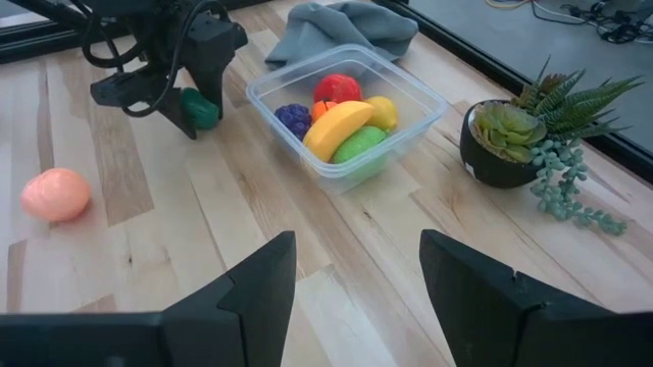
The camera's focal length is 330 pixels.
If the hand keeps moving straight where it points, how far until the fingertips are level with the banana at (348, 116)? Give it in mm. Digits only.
240
